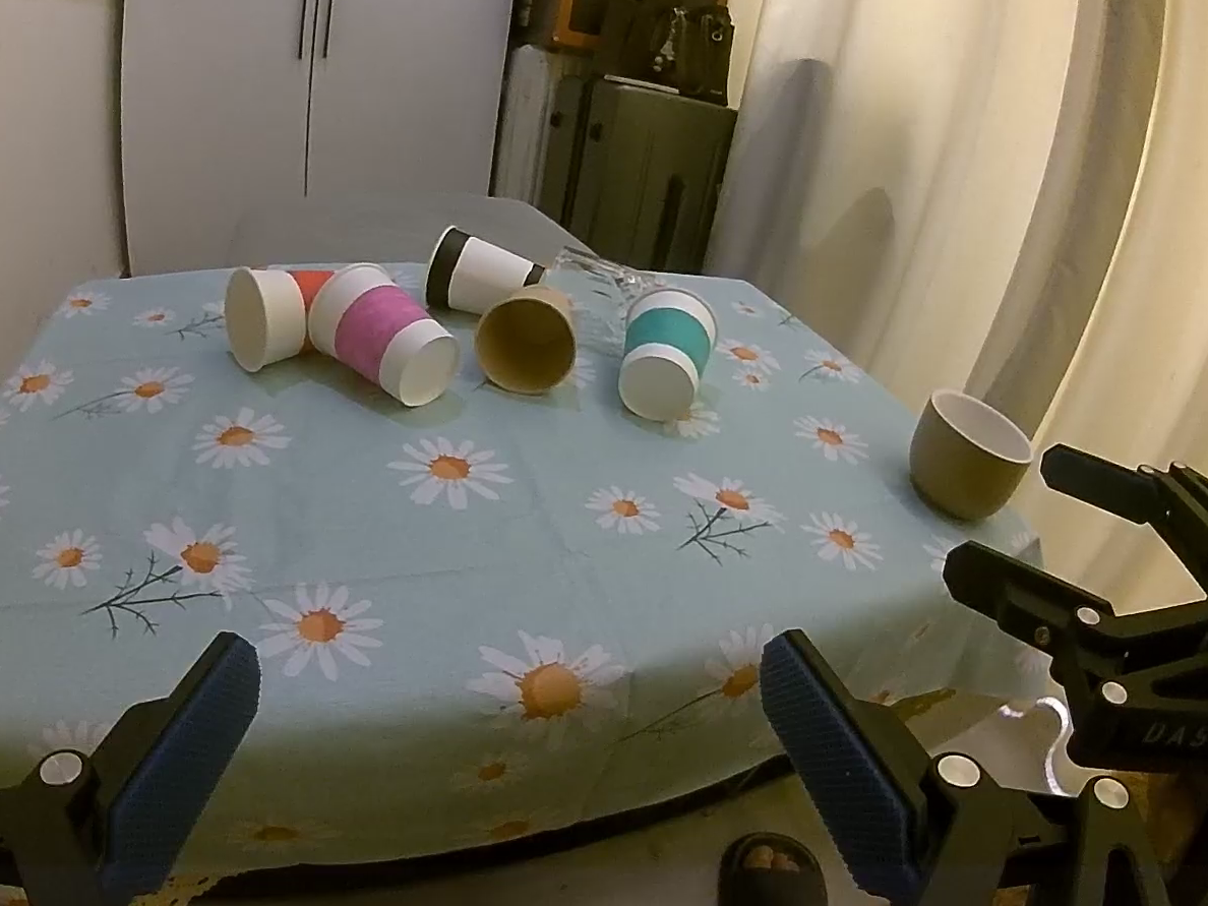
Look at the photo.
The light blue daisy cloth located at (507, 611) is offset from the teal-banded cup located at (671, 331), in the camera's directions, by 11.3 cm to the left, 16.0 cm down and 14.3 cm back.
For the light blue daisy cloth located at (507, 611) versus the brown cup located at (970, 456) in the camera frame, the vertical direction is down.
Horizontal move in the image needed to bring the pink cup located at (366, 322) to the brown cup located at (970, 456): right.
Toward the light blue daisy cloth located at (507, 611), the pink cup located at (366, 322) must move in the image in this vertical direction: down.
